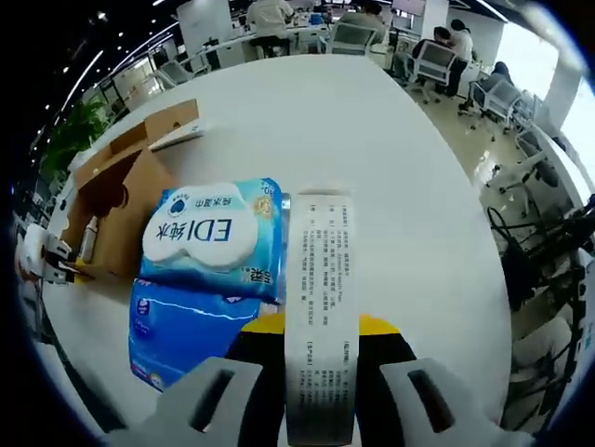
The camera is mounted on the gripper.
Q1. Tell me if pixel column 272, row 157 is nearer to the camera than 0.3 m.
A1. Yep.

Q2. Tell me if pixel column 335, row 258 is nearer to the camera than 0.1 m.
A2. Yep.

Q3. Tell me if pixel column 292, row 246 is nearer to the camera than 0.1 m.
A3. Yep.

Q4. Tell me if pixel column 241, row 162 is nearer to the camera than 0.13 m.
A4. Nope.

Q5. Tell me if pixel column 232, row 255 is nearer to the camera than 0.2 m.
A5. Yep.

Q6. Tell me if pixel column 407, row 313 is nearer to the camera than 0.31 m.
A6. Yep.

